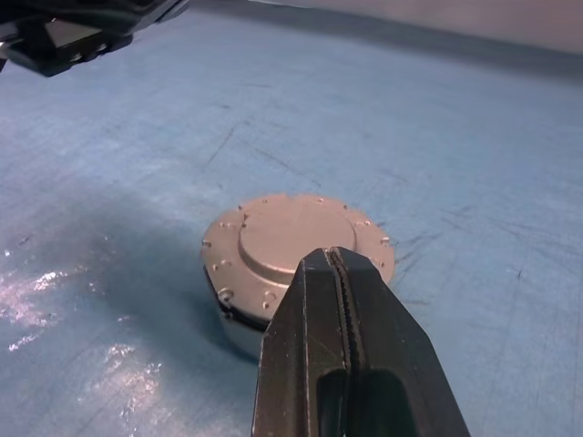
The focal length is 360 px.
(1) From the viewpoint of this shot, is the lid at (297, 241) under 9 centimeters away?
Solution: no
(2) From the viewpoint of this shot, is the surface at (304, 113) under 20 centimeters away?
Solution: no
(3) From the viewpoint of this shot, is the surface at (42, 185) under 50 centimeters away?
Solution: yes
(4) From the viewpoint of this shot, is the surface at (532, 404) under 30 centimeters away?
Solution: yes
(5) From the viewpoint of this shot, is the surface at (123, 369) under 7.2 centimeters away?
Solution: no
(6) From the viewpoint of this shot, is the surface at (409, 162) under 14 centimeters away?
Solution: no
